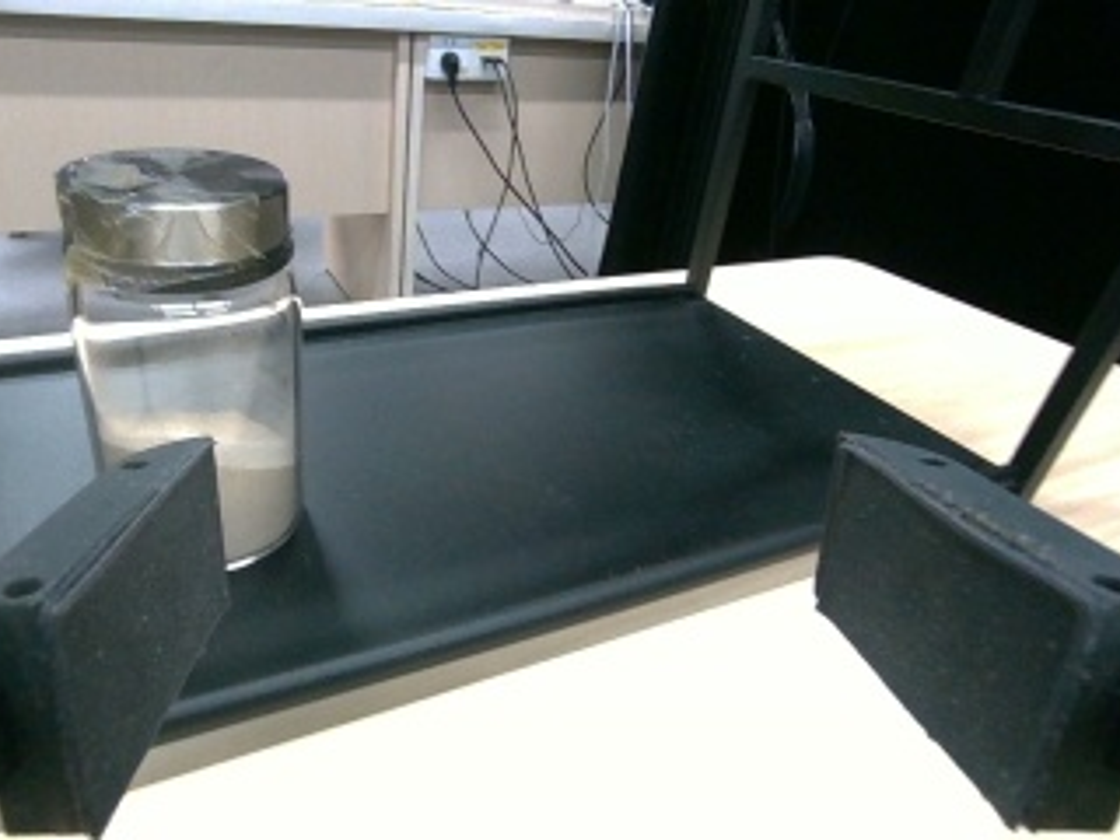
- In this gripper camera view, is the metal lid too wide to fit between fingers that open to 0.02 m?
= yes
- Which way should someone move the metal lid so it appears centred left-to-right in the photo, with the camera unchanged?
= right
